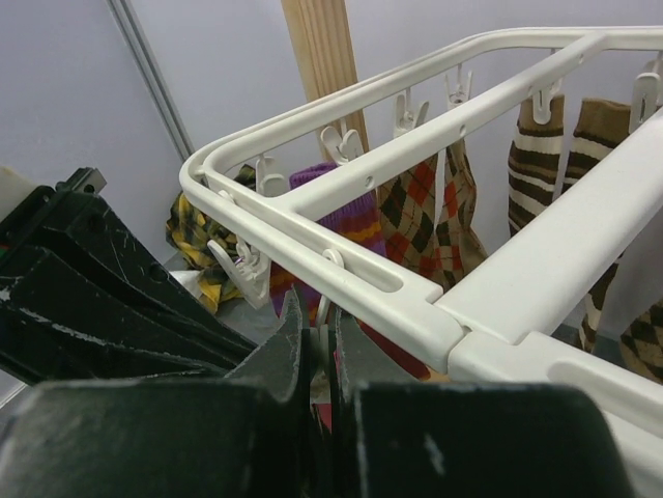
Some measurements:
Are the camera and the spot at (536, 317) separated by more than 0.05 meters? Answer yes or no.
yes
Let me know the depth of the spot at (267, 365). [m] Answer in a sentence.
It's 0.085 meters away.
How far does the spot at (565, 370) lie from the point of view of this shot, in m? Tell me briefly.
0.105 meters from the camera.
